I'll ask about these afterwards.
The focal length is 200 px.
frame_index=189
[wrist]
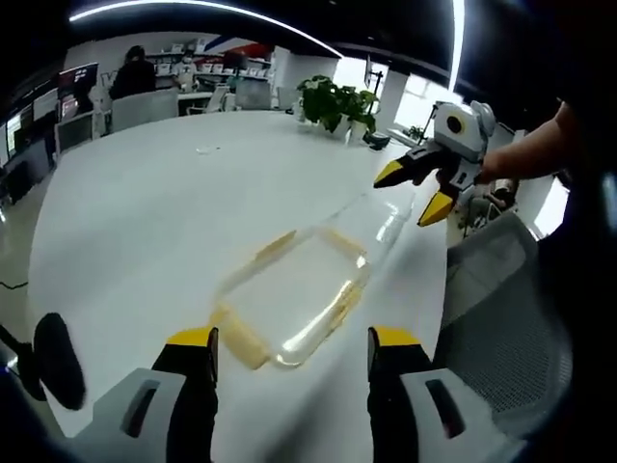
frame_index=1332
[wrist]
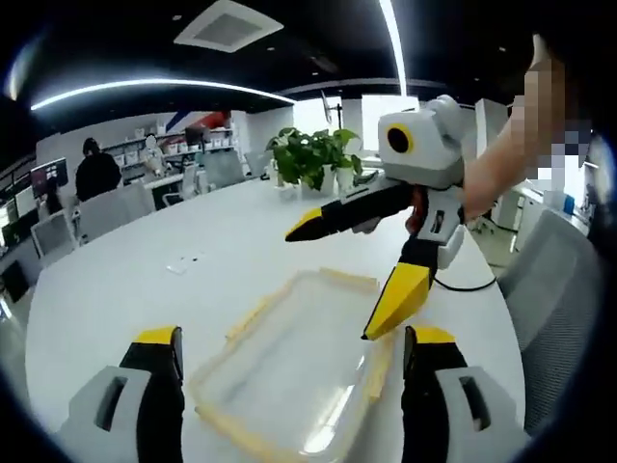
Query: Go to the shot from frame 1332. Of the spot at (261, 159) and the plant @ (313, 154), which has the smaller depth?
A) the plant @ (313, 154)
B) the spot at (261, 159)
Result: A
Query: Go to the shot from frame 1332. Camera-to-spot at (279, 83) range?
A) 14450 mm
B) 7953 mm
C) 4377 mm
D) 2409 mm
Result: C
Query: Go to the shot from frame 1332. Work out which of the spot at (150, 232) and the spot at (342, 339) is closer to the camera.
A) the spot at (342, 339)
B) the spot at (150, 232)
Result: A
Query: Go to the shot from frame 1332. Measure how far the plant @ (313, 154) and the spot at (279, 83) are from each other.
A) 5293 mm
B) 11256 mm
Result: A
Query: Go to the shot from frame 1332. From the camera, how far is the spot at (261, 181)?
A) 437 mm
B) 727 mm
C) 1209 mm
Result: C
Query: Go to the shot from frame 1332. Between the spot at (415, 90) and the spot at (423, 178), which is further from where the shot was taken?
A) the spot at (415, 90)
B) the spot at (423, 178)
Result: A
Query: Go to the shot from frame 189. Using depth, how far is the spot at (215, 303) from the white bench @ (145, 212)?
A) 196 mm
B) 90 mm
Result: A
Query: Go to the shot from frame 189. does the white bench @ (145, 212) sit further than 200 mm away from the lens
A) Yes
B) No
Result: A
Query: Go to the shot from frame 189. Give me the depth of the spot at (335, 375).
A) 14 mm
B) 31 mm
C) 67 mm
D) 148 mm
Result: D
